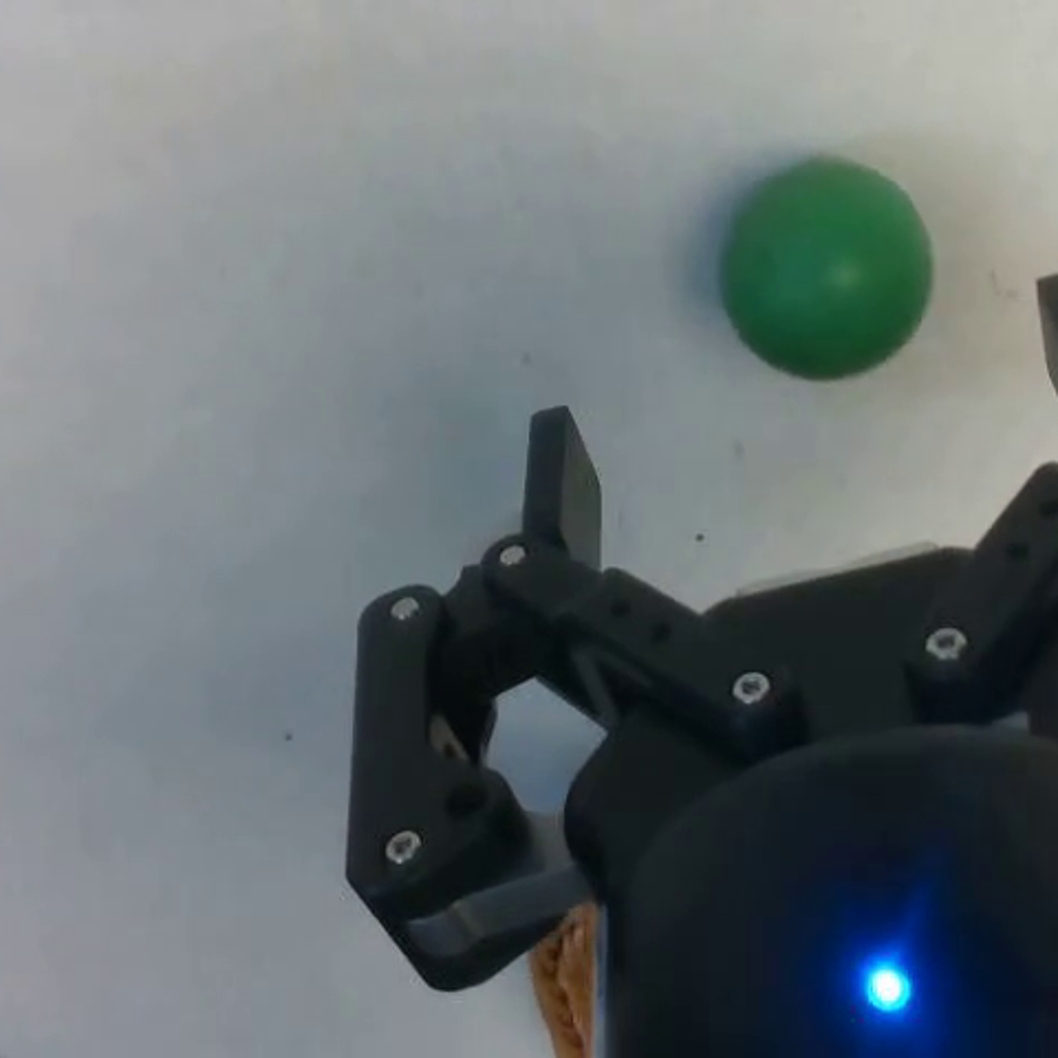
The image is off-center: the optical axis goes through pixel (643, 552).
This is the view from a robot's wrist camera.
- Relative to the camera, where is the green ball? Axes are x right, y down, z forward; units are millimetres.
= (34, -56, 251)
